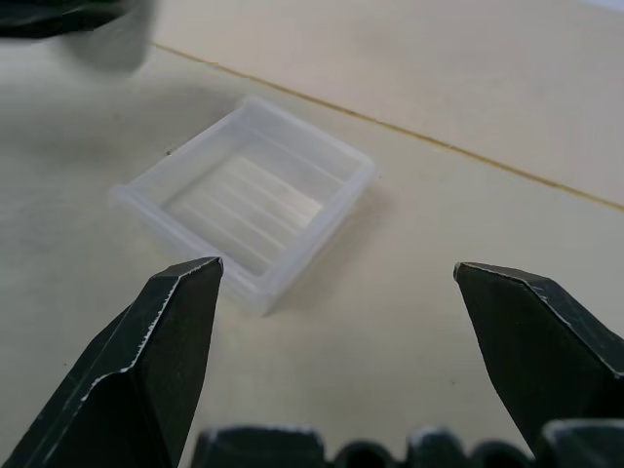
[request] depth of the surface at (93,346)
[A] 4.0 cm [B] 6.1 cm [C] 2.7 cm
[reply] [B]
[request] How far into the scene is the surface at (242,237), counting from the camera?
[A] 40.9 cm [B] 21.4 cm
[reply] [B]
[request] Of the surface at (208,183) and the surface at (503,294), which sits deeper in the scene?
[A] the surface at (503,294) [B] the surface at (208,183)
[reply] [B]
